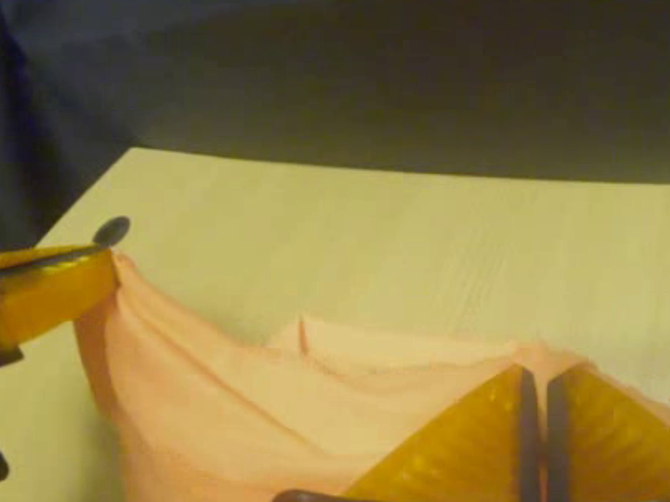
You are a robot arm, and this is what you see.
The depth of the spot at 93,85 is 632 millimetres.
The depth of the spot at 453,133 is 360 millimetres.
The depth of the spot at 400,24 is 308 millimetres.
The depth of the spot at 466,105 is 334 millimetres.
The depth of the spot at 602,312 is 255 millimetres.
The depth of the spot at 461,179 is 384 millimetres.
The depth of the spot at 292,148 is 477 millimetres.
